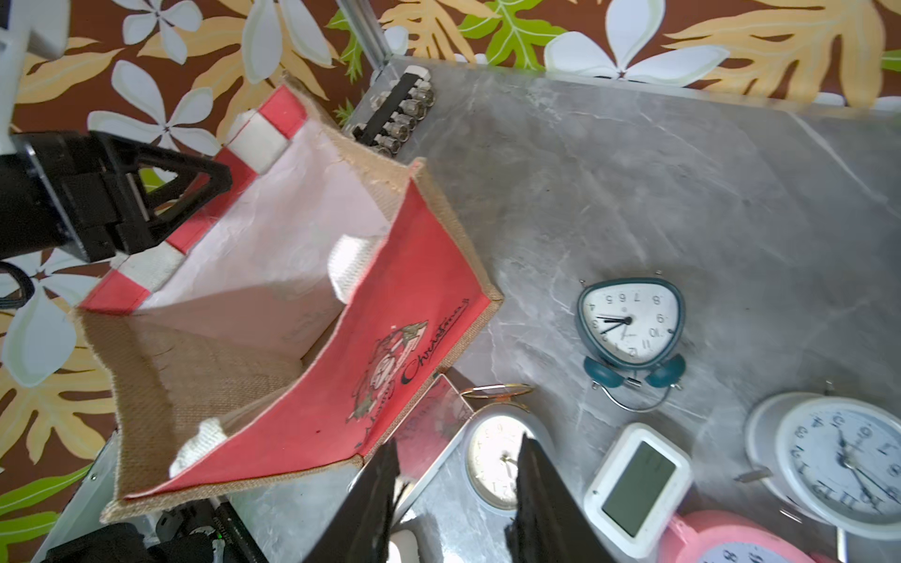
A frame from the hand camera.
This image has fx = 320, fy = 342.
Counting pixel rows from the top of the image, which of the grey round alarm clock @ (492, 463) or the teal alarm clock @ (629, 324) has the higher row index?
The grey round alarm clock.
Which of the grey round alarm clock @ (492, 463) or the teal alarm clock @ (629, 324) sits with a smaller gap to the image's upper border?
The teal alarm clock.
If crop_x is updated from the grey round alarm clock @ (492, 463)'s center x to the teal alarm clock @ (629, 324)'s center x, does the crop move toward the right or left?
Right.
If this photo is mirrored horizontally, which side of the teal alarm clock @ (629, 324) will the grey round alarm clock @ (492, 463) be on, right or left?
Right.
